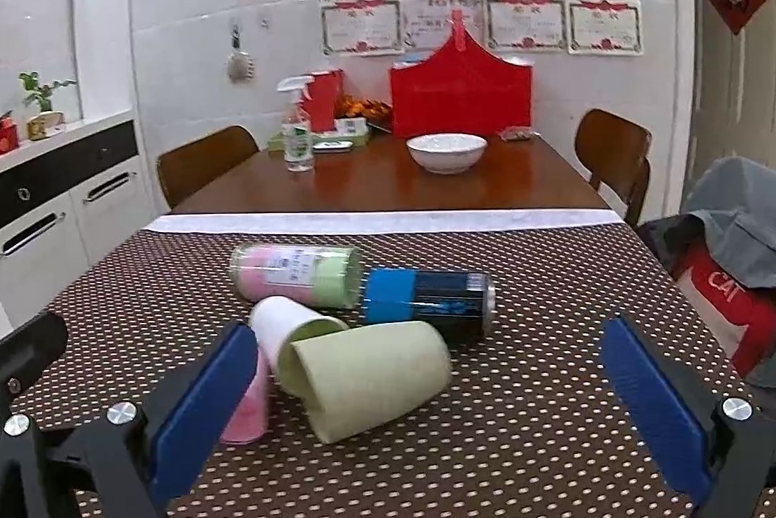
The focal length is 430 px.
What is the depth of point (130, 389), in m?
0.31
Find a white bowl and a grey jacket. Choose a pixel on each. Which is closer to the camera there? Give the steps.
White bowl: at (444, 154), depth ≈ 86.5 cm
Grey jacket: at (770, 233), depth ≈ 53.5 cm
Comparison: 53.5 < 86.5
Closer: grey jacket
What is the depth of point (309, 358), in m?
0.27
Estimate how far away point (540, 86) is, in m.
1.39
